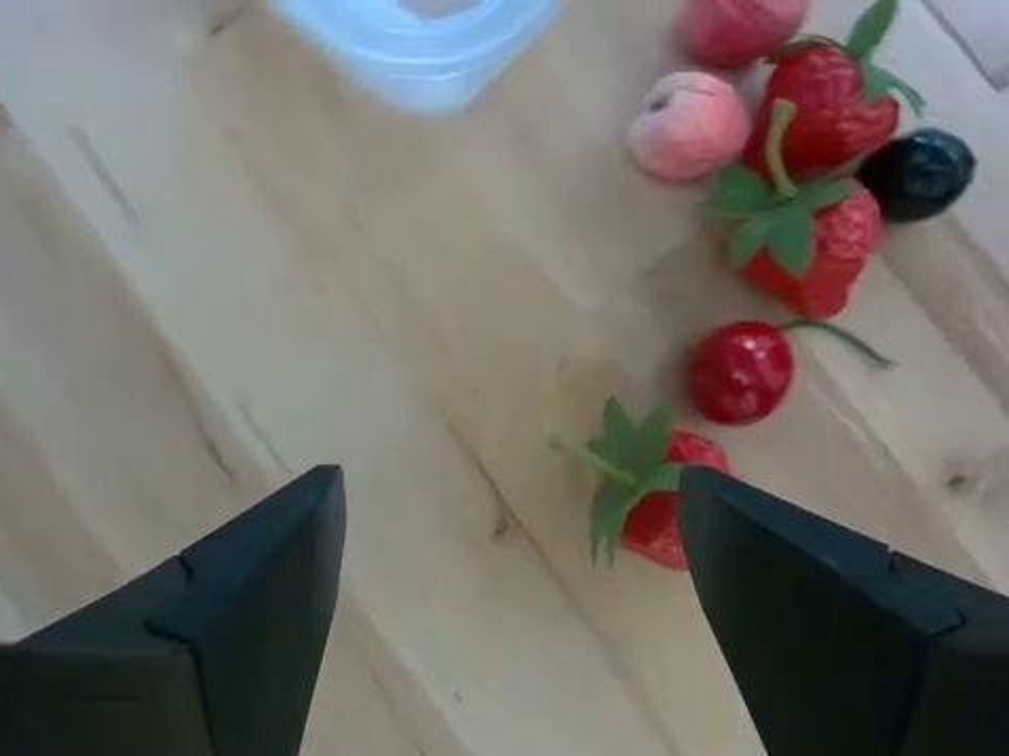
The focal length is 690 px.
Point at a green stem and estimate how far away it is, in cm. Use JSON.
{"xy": [836, 330], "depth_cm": 18.3}
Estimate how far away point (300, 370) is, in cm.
18.0
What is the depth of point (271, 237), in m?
0.183
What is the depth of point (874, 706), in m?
0.066
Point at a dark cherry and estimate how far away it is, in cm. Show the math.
Position in the image: (917, 172)
Opposite edges: (898, 140), (945, 210)
Size in the image = √((945 - 898)² + (210 - 140)²) = 84 px
Real size ≈ 2.1 cm
Depth = focal length × real size / size in the image = 690 × 2.1 / 84 = 17.2 cm
